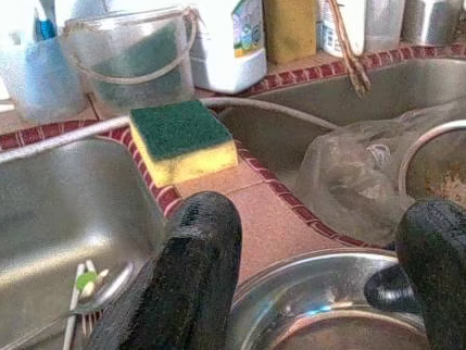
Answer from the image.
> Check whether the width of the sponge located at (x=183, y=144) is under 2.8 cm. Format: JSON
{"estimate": false}
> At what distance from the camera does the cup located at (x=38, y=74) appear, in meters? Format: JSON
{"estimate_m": 0.412}
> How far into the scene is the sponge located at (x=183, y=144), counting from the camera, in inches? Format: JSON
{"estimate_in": 13.5}
